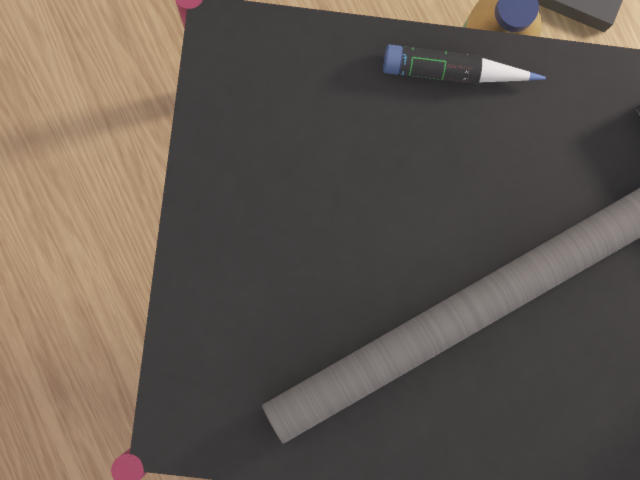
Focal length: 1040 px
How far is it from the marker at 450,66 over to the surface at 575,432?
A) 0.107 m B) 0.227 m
B

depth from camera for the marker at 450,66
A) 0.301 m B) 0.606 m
B

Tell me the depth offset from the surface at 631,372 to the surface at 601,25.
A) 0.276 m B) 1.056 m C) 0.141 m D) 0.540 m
A

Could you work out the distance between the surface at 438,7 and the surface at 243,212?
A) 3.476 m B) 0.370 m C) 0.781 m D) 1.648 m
B

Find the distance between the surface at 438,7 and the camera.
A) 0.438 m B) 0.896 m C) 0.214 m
B

